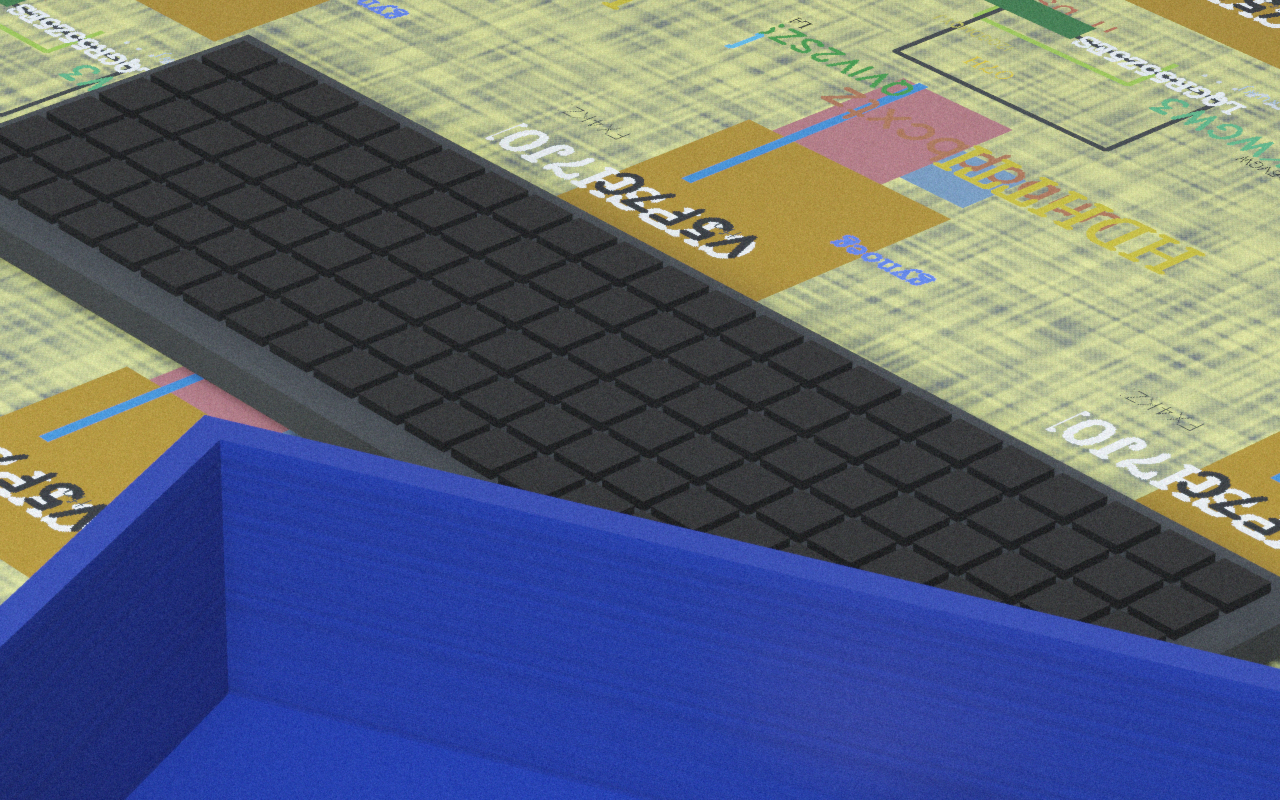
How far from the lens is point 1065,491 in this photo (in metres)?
1.444

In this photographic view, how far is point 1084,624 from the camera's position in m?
1.276

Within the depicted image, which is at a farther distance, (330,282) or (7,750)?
(330,282)

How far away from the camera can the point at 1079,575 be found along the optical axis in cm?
140.7

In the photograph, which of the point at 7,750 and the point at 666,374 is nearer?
the point at 7,750

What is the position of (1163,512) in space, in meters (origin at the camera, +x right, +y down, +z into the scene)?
(0.137, 0.029, 1.469)

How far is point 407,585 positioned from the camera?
4.406 feet

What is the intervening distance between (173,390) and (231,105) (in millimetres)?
142

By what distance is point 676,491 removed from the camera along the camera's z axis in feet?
4.741

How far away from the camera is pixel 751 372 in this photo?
1.498 m

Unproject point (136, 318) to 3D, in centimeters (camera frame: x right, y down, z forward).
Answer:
(-13.8, -2.2, 154.0)

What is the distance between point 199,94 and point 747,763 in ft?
1.296

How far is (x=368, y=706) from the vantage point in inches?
53.74

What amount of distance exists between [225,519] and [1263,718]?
26.4cm

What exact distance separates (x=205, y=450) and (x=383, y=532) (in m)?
0.047

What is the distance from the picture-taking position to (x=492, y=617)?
1.336 m

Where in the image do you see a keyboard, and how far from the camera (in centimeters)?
(554, 349), 151.2 centimeters

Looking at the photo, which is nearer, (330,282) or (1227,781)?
(1227,781)
